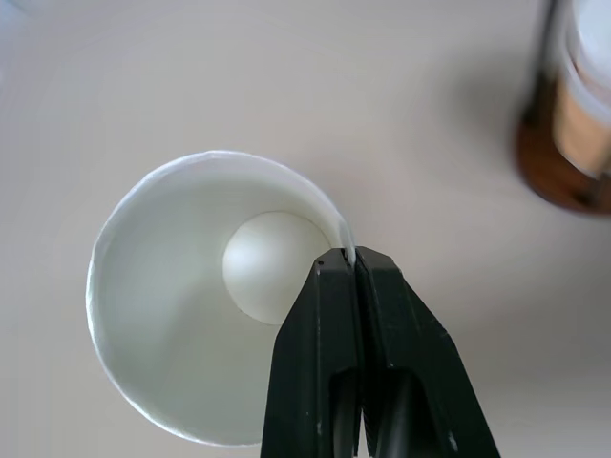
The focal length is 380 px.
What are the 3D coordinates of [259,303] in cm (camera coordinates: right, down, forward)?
(-2.0, 3.1, 16.2)

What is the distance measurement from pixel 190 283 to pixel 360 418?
9.7 cm

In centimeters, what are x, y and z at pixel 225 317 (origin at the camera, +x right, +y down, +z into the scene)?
(-3.3, 3.6, 15.5)

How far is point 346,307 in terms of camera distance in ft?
0.224

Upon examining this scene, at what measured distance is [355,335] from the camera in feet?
0.210

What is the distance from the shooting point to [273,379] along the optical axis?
0.062 m

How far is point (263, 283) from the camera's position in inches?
6.31

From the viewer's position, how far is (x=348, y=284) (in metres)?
0.074

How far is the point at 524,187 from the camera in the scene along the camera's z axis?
0.805 feet

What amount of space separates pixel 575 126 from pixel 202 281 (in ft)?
0.629

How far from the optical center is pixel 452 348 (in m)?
0.063

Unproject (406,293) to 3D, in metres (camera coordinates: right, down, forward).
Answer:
(0.019, 0.012, 0.071)

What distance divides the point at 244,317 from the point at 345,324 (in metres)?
0.104

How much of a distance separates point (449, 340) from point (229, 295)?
0.115m

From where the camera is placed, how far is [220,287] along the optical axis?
161 mm

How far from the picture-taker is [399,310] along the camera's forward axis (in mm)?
67
